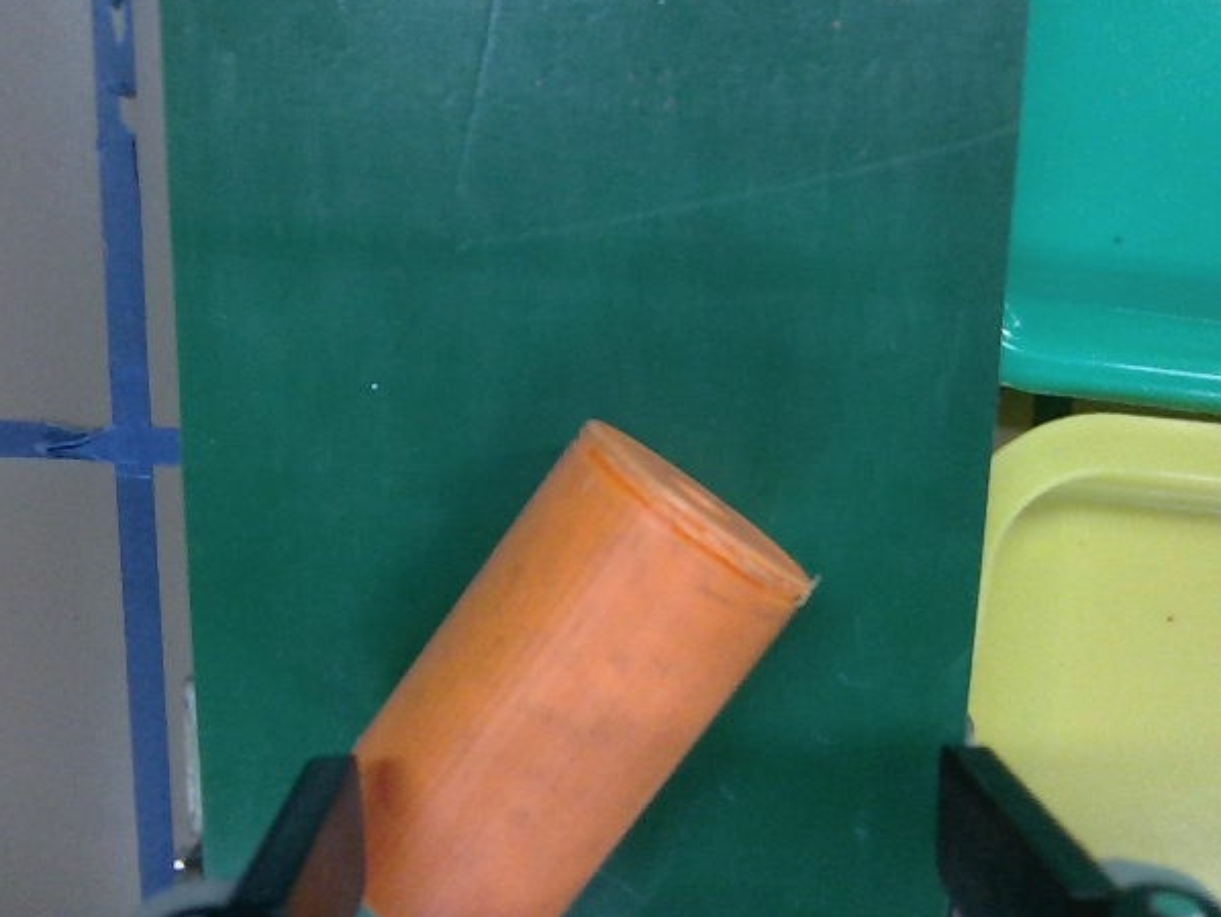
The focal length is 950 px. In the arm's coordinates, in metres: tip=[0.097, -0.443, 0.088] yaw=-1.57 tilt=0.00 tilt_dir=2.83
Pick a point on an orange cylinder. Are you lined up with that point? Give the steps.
Orange cylinder: pixel (631, 599)
Spot straight below the gripper: (643, 773)
Gap right in the picture ≈ -0.002 m
Gap up in the picture ≈ 0.037 m
Picture right, in the arm's axes = (cos(yaw), sin(yaw)) = (cos(-1.57), sin(-1.57)) = (0.001, -1.000)
Picture up, in the arm's axes = (-sin(yaw), cos(yaw)) = (1.000, 0.001)
Move = gap right × picture right + gap up × picture up = -0.002 × (0.001, -1.000) + 0.037 × (1.000, 0.001) = (0.037, 0.002) m
Goal = tip + move = (0.097, -0.443) + (0.037, 0.002) = (0.134, -0.441) m
Distance to move = √(0.037² + 0.002²) = 0.037 m
Lined up (within 0.02 m)? 0.037 ≥ 0.02, so no
